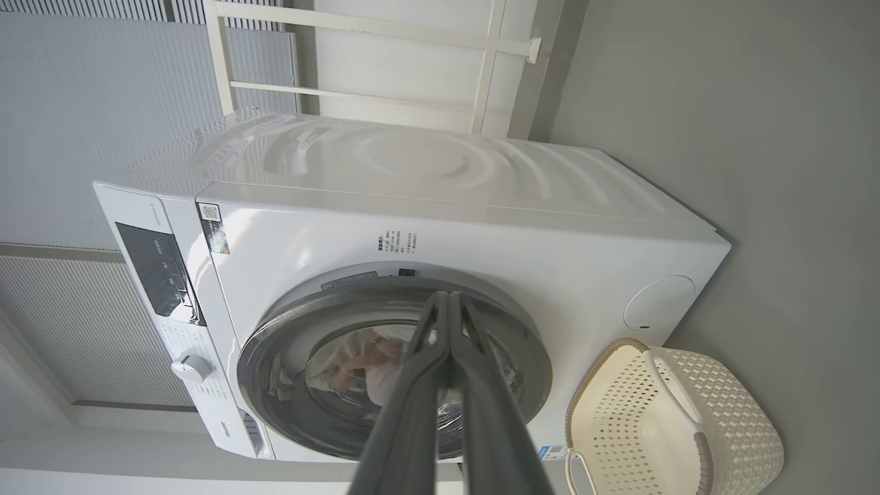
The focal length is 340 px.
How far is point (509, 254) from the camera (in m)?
0.403
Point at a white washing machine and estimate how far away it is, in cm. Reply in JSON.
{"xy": [298, 221], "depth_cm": 36.4}
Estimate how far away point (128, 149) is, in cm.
103.5
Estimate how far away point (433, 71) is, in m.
0.982
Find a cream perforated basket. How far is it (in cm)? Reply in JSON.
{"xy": [670, 434], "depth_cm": 53.7}
